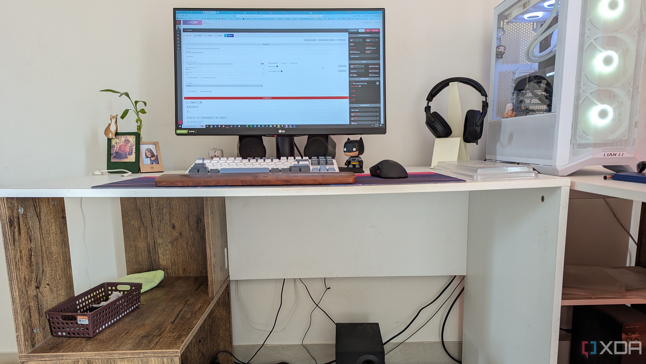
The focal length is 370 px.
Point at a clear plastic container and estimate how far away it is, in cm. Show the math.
Position in the image: (484, 171)
Opposite edges: (433, 168), (537, 173)
Span in pixels = sqrt((537 - 433)**2 + (173 - 168)**2) = 104 px
True span ~ 23.8 cm
Distance = focal length * true span / span in pixels = 370 * 23.8 / 104 = 84.7 cm
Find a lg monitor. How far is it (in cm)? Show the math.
Position in the image: (280, 72)
Opposite edges: (175, 70), (382, 72)
Span in pixels = sqrt((382 - 175)**2 + (72 - 70)**2) = 207 px
True span ~ 59.2 cm
Distance = focal length * true span / span in pixels = 370 * 59.2 / 207 = 105.8 cm
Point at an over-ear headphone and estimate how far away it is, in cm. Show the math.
Position in the image: (469, 118)
Opposite edges: (426, 101), (484, 124)
Span in pixels = sqrt((484 - 426)**2 + (124 - 101)**2) = 62 px
True span ~ 18.8 cm
Distance = focal length * true span / span in pixels = 370 * 18.8 / 62 = 112.2 cm
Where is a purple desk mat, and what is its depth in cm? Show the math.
Position in the image: (360, 182)
Opposite edges: (92, 187), (461, 179)
Span in pixels = sqrt((461 - 92)**2 + (187 - 179)**2) = 369 px
True span ~ 85.8 cm
Distance = focal length * true span / span in pixels = 370 * 85.8 / 369 = 86.0 cm
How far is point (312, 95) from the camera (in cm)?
107.7
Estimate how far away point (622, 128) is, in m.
0.88
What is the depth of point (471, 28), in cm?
127.4
